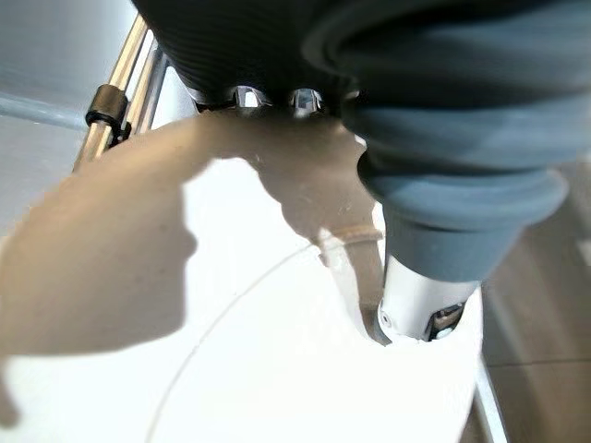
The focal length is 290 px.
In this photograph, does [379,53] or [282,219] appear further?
[282,219]

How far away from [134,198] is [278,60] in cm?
5.8

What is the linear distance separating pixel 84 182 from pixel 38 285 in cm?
3.3

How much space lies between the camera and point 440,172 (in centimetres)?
5.7

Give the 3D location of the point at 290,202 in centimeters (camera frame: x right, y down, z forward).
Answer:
(-0.4, -1.2, 9.7)

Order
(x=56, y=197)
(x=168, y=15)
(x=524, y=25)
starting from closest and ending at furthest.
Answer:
(x=524, y=25)
(x=168, y=15)
(x=56, y=197)

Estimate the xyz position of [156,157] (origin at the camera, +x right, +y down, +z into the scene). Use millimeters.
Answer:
(-47, -26, 93)

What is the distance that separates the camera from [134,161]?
93mm

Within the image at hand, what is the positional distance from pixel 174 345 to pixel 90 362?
2.1 cm

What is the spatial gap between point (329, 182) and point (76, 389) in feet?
0.31

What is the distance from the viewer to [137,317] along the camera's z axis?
0.273 feet

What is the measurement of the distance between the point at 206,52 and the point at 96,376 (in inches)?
3.61

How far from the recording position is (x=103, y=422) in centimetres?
7.7

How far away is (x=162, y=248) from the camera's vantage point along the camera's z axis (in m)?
0.09

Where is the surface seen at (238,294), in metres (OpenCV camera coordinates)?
(-0.020, 0.018, 0.092)

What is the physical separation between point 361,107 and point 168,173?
6.3cm

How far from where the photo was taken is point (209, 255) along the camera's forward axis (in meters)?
0.09

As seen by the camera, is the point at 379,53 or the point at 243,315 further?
the point at 243,315

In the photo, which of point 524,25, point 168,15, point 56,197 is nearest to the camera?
point 524,25

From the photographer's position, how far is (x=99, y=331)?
80mm

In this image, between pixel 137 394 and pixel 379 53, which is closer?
pixel 379 53

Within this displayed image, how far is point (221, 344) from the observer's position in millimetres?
91

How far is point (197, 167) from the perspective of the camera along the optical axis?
0.09 m
